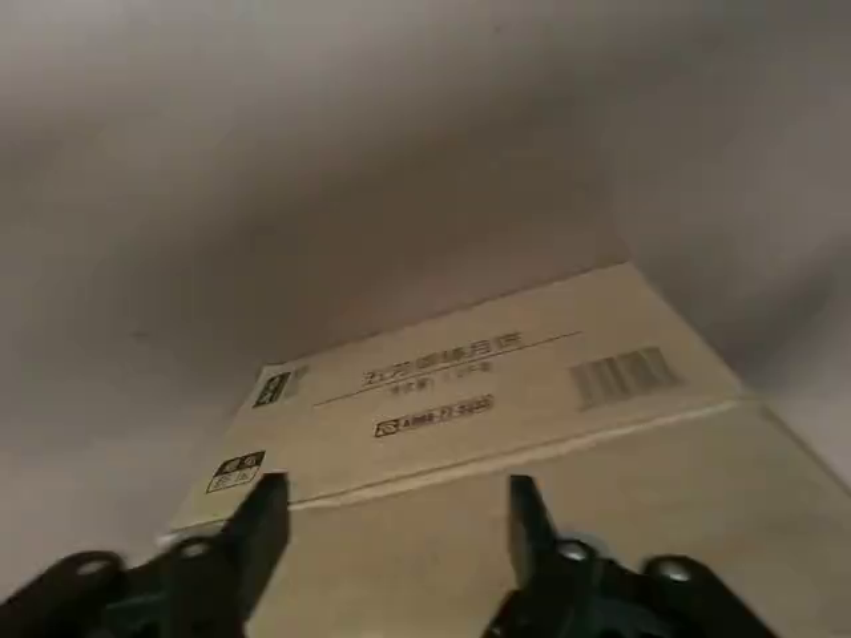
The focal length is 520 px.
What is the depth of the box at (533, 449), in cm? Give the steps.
Physical size: about 35.2 cm
Endpoints: (215, 451), (803, 449)
Size in pixels = sqrt((803 - 215)^2 + (451 - 449)^2) = 588 px
Depth = focal length * physical size / size in pixels = 520 * 35.2 / 588 = 31.1 cm
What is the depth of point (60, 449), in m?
0.53
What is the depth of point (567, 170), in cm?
38.6
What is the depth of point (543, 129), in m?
0.37
